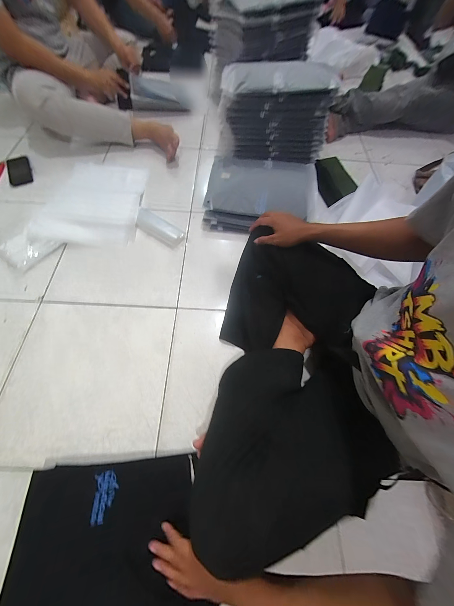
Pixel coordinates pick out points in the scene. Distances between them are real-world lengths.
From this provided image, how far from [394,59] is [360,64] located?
1.075 feet

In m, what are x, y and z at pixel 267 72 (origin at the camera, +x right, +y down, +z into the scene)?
(0.137, -0.774, 0.723)

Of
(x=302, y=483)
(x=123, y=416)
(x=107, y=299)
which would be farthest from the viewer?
(x=107, y=299)

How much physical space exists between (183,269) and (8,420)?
571 mm

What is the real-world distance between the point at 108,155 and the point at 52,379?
918mm

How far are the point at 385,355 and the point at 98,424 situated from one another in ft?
1.990

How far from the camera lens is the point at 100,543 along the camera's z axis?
0.380 m

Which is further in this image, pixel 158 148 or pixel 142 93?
pixel 142 93

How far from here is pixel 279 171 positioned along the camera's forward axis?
0.813m

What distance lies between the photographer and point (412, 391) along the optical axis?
233mm

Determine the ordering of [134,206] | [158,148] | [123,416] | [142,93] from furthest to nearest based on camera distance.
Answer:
[142,93], [158,148], [134,206], [123,416]

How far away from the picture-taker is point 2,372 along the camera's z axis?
0.546 m

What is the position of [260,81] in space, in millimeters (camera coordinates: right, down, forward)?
(113, -736, 716)

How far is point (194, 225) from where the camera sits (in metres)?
0.793

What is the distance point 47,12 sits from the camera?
90.4 cm

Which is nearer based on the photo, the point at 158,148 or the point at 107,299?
the point at 107,299

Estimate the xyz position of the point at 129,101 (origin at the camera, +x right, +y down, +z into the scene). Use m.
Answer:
(-0.475, -0.982, 1.050)

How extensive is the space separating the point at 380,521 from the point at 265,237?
2.232 ft

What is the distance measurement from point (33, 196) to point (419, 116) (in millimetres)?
1780

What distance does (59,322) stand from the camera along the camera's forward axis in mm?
612

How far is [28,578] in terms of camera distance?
33.5cm

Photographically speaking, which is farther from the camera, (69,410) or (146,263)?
(146,263)

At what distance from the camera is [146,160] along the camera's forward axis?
91.6 cm
